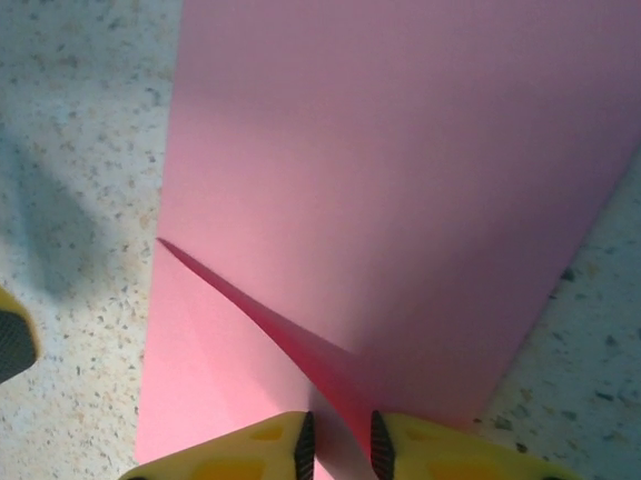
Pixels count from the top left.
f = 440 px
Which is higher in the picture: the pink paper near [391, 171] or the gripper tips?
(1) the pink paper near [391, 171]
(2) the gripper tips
(1) the pink paper near [391, 171]
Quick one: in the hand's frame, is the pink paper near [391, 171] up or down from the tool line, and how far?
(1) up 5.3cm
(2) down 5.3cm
(1) up 5.3cm
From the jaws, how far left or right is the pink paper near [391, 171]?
right 0.9cm
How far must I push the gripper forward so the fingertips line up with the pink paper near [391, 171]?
1.3cm
